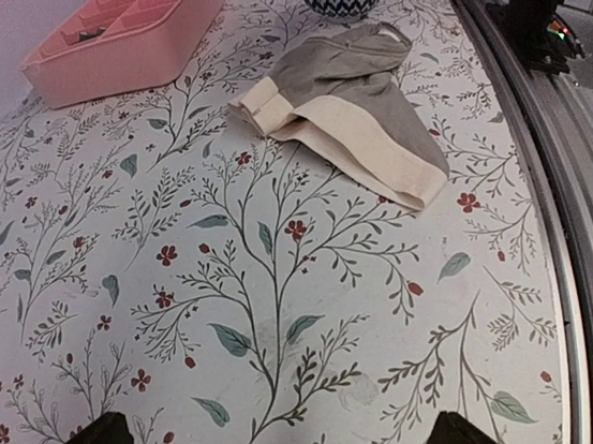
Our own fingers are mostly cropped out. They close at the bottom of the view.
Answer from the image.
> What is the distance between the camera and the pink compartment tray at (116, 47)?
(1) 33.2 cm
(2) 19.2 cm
(1) 33.2 cm
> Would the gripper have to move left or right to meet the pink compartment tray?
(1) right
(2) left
(2) left
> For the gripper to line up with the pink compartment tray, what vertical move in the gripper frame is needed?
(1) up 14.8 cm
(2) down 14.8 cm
(1) up 14.8 cm
